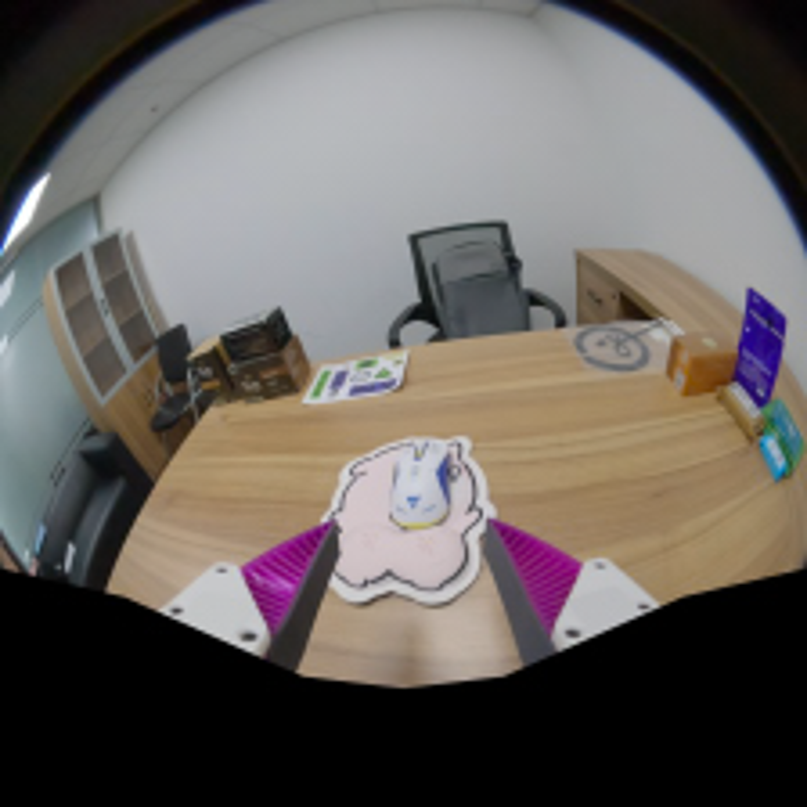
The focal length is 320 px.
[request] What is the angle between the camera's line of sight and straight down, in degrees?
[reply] 54
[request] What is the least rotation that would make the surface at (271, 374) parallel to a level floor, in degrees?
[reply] 85
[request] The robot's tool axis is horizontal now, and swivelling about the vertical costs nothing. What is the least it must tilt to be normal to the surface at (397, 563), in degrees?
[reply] 89
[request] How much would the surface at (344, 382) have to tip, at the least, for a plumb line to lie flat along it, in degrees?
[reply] 89
